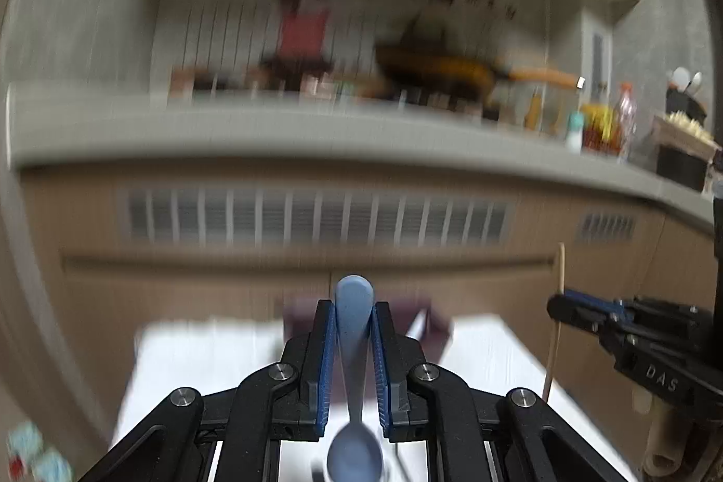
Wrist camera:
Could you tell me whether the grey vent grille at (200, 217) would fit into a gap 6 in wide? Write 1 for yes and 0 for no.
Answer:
1
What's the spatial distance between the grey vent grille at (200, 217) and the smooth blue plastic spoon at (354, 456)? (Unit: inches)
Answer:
13.3 in
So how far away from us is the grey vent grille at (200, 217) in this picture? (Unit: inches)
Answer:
14.9 in
